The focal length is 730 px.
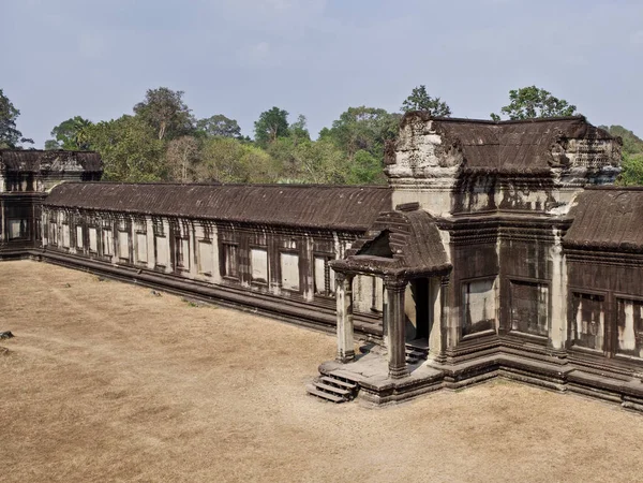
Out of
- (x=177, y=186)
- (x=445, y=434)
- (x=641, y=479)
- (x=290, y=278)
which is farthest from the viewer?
(x=177, y=186)

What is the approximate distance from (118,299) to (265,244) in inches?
282

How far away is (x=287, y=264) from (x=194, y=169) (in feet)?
140

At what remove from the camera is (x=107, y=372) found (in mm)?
17797

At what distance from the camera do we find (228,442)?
13.2 m

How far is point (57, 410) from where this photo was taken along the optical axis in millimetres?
15086

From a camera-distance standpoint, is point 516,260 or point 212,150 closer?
point 516,260

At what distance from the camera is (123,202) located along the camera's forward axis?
3164cm

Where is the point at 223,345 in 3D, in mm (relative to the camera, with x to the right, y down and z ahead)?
(-2720, 2869, 20234)

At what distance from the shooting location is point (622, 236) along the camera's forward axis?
48.9 feet

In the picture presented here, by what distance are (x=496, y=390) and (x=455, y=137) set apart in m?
5.57

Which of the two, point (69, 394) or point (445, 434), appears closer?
point (445, 434)

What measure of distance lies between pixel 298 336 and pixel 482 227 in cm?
678

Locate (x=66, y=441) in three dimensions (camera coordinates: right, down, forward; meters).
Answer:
(-4.67, 3.66, 13.38)

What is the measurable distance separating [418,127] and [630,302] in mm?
5876

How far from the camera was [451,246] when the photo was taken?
16.2m

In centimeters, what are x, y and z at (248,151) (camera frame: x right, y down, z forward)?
(-743, -905, 7381)

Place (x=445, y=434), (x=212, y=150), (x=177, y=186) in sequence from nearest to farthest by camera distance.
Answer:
(x=445, y=434) → (x=177, y=186) → (x=212, y=150)

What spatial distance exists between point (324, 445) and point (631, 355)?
22.0 ft

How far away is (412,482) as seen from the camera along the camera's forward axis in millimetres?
11375

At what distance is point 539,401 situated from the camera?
14.9m

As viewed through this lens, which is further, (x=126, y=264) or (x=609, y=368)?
(x=126, y=264)

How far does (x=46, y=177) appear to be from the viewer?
39.8m
